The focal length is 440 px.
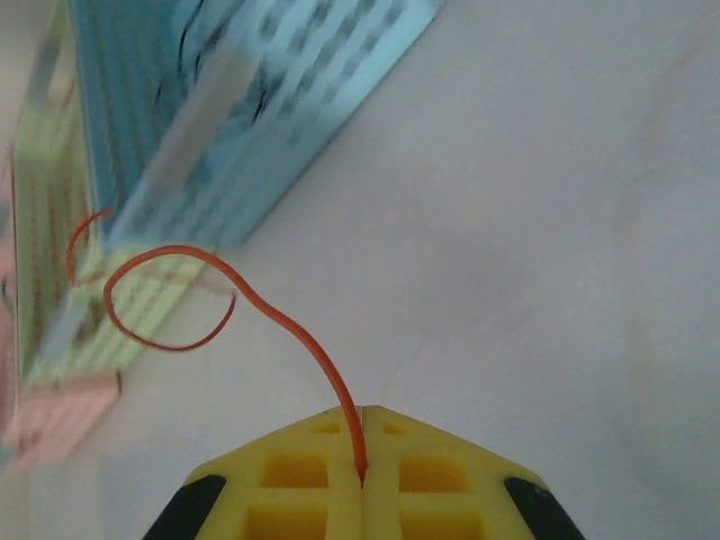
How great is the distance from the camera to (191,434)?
32.1 centimetres

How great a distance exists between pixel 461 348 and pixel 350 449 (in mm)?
113

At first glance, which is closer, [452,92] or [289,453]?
[289,453]

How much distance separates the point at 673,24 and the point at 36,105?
53.5 cm

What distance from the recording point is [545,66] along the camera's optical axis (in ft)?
0.536

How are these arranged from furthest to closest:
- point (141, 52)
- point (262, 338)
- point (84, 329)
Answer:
point (141, 52), point (84, 329), point (262, 338)

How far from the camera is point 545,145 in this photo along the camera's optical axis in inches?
6.34

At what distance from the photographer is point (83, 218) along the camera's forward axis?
47.7 centimetres

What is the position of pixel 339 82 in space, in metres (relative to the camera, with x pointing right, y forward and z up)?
(-0.009, 0.206, 0.088)

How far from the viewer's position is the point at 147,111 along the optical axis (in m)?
0.323

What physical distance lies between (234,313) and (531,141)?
0.695ft

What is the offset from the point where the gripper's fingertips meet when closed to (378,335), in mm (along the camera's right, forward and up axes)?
(8, 114, 3)

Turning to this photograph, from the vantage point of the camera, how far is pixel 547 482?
0.150m

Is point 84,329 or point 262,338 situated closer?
point 262,338

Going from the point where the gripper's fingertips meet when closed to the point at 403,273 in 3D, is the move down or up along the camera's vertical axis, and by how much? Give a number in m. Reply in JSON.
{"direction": "up", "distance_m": 0.032}

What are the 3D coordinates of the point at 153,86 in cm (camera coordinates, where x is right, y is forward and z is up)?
(-16.0, 34.4, 14.4)

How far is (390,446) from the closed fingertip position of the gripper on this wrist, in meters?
0.022

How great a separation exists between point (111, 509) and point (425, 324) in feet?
1.317

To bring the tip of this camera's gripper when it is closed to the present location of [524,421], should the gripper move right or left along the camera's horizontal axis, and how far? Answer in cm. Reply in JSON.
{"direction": "right", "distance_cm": 5.8}

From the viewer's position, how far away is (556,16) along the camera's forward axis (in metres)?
0.162

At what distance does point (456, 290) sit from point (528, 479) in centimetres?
12.1

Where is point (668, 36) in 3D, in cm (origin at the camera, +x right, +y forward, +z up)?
(9.7, 13.7, 7.3)

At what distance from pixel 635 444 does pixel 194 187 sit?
0.701 ft

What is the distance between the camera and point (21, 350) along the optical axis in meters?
0.371

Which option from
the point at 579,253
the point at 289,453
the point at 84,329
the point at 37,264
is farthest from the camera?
the point at 37,264

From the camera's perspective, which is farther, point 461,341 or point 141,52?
point 141,52

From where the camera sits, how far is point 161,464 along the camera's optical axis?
0.351m
